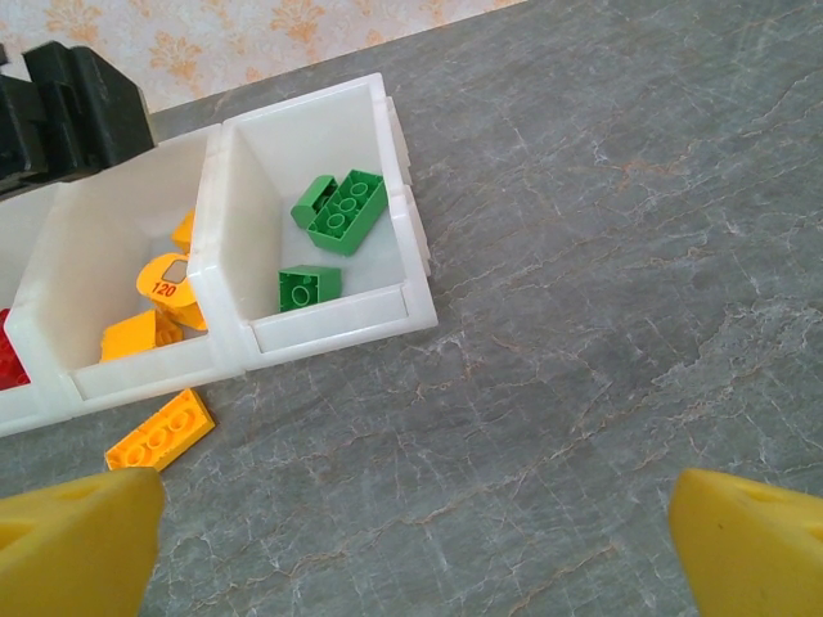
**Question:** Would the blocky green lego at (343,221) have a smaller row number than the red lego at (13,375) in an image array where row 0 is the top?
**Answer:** yes

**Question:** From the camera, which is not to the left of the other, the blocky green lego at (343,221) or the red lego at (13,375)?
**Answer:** the blocky green lego

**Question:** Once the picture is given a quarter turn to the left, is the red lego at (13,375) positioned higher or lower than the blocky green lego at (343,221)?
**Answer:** lower

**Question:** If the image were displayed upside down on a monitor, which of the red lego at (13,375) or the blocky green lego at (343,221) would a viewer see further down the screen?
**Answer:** the blocky green lego

